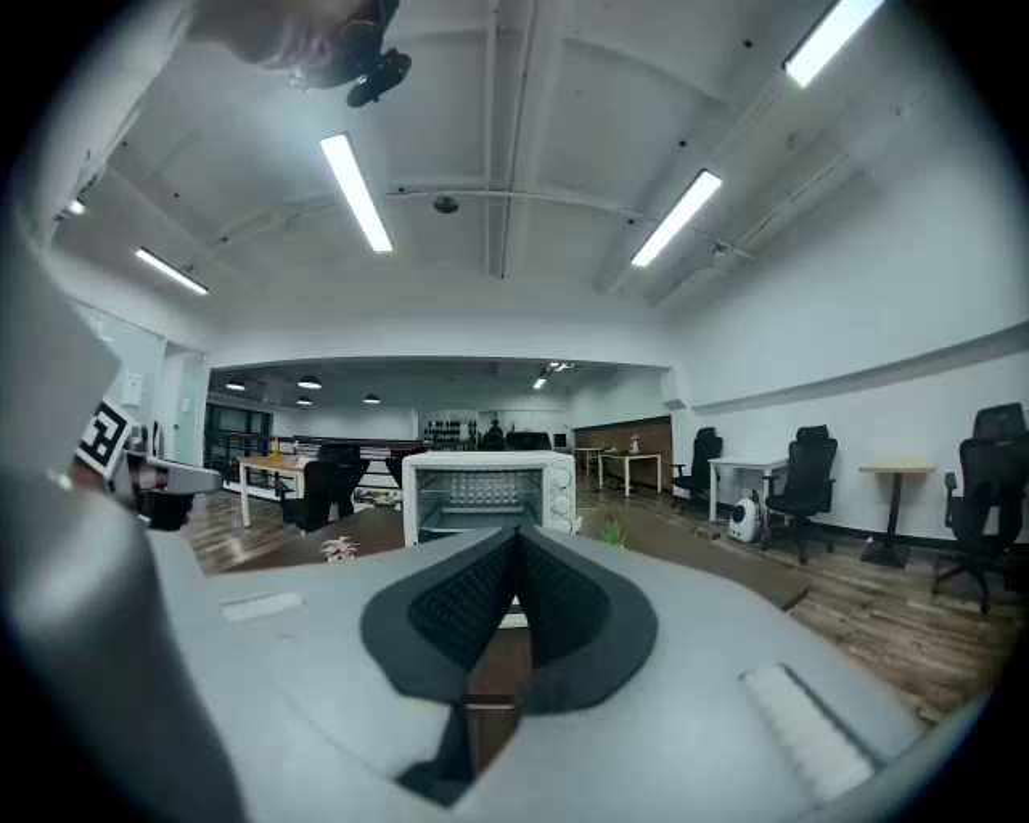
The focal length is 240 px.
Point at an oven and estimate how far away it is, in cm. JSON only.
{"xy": [483, 491], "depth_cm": 78.2}
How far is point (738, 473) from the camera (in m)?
2.435
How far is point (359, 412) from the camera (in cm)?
441.9
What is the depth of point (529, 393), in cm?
496.7
